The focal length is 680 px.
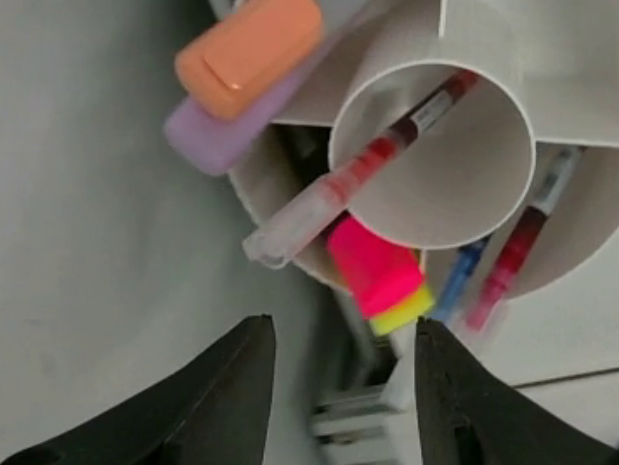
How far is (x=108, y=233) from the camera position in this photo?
32.9 cm

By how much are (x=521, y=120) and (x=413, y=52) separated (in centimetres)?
4.1

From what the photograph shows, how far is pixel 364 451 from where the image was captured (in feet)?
1.431

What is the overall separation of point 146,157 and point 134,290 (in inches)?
2.98

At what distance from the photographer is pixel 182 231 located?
39.0cm

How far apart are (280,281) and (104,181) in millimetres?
176

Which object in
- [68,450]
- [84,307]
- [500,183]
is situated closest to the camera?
[68,450]

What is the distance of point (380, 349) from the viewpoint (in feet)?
1.446

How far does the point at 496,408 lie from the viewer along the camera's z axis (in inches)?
3.54

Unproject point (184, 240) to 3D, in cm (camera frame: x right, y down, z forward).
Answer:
(-6.9, 0.5, 38.8)

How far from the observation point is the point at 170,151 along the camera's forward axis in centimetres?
39.3

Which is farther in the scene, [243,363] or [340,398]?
[340,398]

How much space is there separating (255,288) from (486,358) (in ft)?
0.515

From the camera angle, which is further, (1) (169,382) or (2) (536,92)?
(2) (536,92)

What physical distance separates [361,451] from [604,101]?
0.929 ft

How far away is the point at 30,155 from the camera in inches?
11.52

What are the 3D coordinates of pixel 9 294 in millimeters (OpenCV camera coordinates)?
(-114, 24, 268)

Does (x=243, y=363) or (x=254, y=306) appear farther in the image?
(x=254, y=306)

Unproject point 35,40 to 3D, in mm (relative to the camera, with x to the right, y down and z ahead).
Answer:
(-119, -83, 309)

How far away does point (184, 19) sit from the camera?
438mm

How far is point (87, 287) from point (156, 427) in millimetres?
233

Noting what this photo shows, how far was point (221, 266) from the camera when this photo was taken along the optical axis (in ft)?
1.371

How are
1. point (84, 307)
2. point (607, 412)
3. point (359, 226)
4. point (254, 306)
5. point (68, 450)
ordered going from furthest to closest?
point (254, 306) → point (607, 412) → point (84, 307) → point (359, 226) → point (68, 450)
